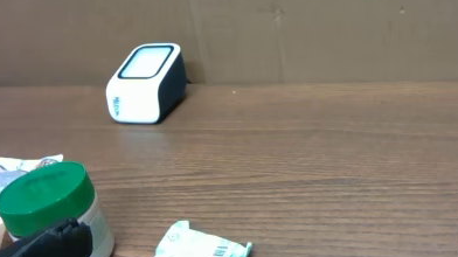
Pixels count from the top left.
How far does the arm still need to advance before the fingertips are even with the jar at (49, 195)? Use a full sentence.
The axial distance from the jaws to the jar at (49, 195) is 163mm.
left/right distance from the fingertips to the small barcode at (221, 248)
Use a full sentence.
The left/right gap between the gripper fingers and the small barcode at (221, 248) measures 52mm left.
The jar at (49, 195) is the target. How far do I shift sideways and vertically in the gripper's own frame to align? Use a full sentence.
The in-plane displacement from the gripper axis to the jar at (49, 195) amounts to 184mm left and 120mm down.
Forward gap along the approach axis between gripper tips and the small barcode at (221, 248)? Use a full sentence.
Depth-wise, along the approach, the small barcode at (221, 248) lies in front of the fingers by 159mm.
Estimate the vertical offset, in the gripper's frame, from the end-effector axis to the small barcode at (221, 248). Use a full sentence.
The TCP, moving up or down in gripper coordinates to center on the small barcode at (221, 248), needs to go 169mm down.
